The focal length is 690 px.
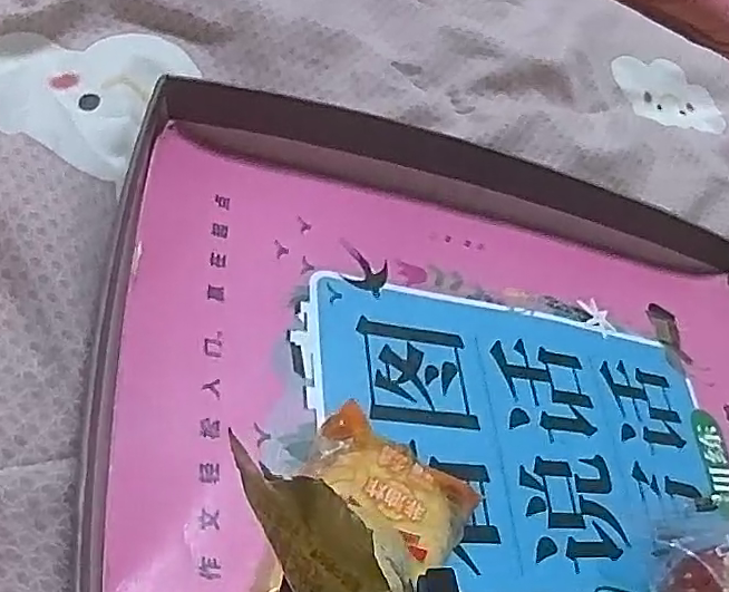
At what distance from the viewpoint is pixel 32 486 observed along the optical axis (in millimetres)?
145

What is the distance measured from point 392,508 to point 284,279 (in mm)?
90

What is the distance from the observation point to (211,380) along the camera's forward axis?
0.18m

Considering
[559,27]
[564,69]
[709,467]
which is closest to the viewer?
[709,467]

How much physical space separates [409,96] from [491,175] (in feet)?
0.19

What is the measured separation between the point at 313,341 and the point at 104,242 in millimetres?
69

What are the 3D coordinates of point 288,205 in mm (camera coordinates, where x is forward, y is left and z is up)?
(238, 26, 32)

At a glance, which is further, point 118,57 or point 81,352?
point 118,57

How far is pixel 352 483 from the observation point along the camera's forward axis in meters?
0.15

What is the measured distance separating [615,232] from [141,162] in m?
0.21

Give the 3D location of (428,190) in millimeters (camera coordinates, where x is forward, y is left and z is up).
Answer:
(269, -25, 42)

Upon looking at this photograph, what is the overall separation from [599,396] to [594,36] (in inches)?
11.53

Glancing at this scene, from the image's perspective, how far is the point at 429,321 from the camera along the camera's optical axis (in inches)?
9.12

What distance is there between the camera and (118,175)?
21.0 cm

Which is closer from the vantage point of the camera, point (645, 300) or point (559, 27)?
point (645, 300)

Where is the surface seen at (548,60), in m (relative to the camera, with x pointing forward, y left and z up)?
(0.358, -0.100, 0.133)

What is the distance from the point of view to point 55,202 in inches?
7.33

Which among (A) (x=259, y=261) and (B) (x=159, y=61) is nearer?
(A) (x=259, y=261)

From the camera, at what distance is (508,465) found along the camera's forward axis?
0.20 metres

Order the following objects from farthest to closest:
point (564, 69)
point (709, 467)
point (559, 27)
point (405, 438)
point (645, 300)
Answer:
point (559, 27)
point (564, 69)
point (645, 300)
point (709, 467)
point (405, 438)

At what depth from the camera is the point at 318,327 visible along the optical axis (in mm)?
212

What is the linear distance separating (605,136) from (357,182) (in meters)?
0.16

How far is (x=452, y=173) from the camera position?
0.875 feet
